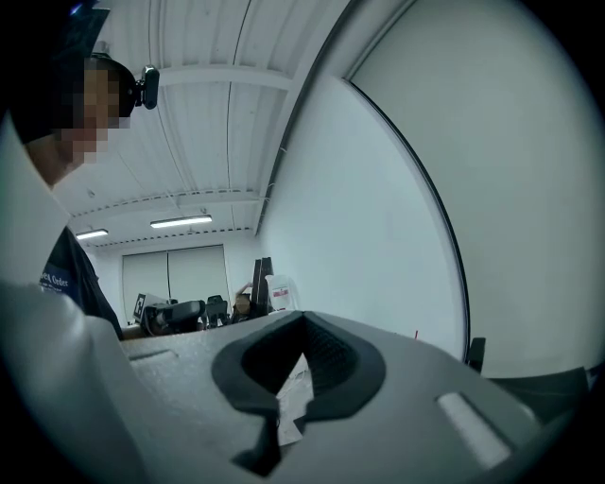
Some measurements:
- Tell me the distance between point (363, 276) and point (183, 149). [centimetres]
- ~222.1 centimetres
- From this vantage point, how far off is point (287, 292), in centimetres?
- I'd say 169.8 centimetres.
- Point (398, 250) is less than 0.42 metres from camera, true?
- nope
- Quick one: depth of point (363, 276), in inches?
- 28.6 inches from the camera.
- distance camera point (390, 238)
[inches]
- Somewhere near 22.1 inches.
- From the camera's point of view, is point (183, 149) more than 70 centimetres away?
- yep
